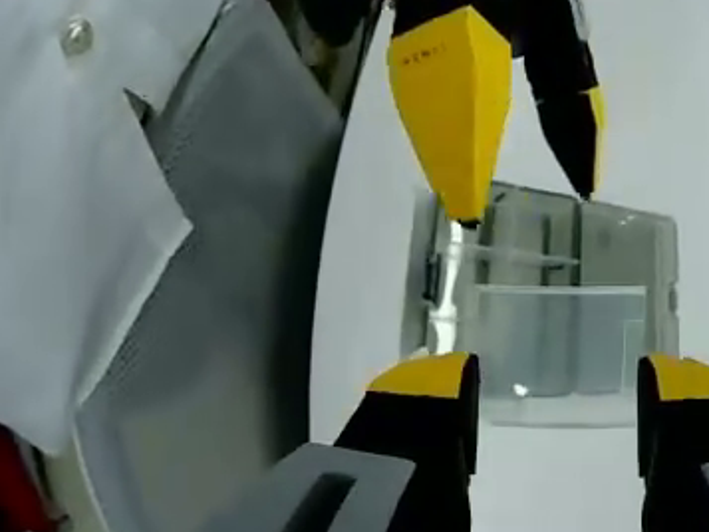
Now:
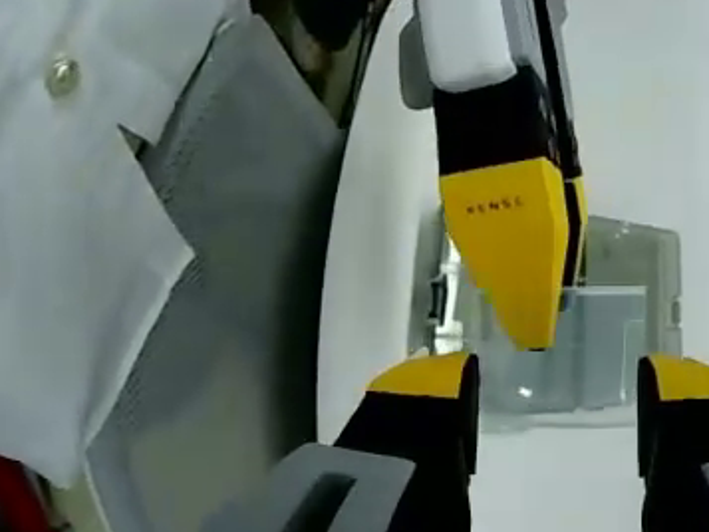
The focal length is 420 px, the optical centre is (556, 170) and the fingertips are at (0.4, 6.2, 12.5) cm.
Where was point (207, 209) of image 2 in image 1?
[208, 189]
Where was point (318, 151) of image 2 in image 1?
[318, 136]
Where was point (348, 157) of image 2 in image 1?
[346, 145]
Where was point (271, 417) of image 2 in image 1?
[267, 413]
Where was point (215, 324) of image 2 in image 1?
[213, 308]
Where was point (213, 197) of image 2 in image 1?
[213, 174]
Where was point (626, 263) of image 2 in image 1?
[625, 252]
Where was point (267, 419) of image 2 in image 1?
[263, 415]
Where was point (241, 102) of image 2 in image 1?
[244, 76]
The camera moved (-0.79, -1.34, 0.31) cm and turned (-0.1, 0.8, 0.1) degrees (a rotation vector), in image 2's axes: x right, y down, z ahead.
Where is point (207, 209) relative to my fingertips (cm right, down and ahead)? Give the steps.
Match in image 1: (208, 189)
Lens distortion: too large to triangulate
Estimated depth ≈ 16.9 cm
Right of the camera ≈ -19.0 cm
Down from the camera ≈ 2.1 cm
Offset = (right, down, depth) − fingertips = (-19.0, 2.1, 16.9) − (0.4, 6.2, 12.5) = (-19.4, -4.1, 4.4) cm
Between the fingers? no
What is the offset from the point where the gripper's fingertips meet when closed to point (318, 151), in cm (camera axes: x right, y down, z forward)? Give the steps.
Match in image 1: (318, 136)
Lens distortion: too large to triangulate
Estimated depth ≈ 28.8 cm
Right of the camera ≈ -18.4 cm
Down from the camera ≈ -1.4 cm
Offset = (right, down, depth) − fingertips = (-18.4, -1.4, 28.8) − (0.4, 6.2, 12.5) = (-18.8, -7.6, 16.3) cm
Between the fingers? no
